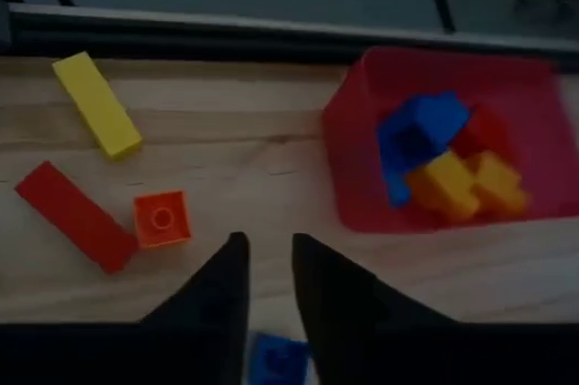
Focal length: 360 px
(1) With pixel x increasing to the right, is the image centre's x minus the yellow bar seen at <99, 103>'s x-coordinate positive or negative?
Solution: Positive.
(2) If the red bar seen at <78, 216> is tapped gently on its left side as the camera sees it, so it shifts a bit, are the blue block seen at <278, 357> and the red bar seen at <78, 216> closer together or further apart afterwards?
Solution: Closer together.
(3) Using clock directions with 12 straight ahead, is the yellow bar seen at <99, 103> nearer 3 o'clock or 9 o'clock for someone behind the camera facing the same way?
Solution: 9 o'clock.
(4) From the camera's perspective, if the gripper moves sideways to knock the red bar seen at <78, 216> aside, is the gripper side farthest from the red bar seen at <78, 216> its left or right?
Solution: Right.
(5) A scan reads the image's pixels row by row starting from the bottom. Which does it reach first, the red bar seen at <78, 216> or the yellow bar seen at <99, 103>?
Solution: The red bar.
(6) Suppose the robot spins its wrist half a turn around the camera's viewing axis. Would the blue block seen at <278, 357> then appear left or right of the orange cube seen at <160, 221>?
Solution: Left.
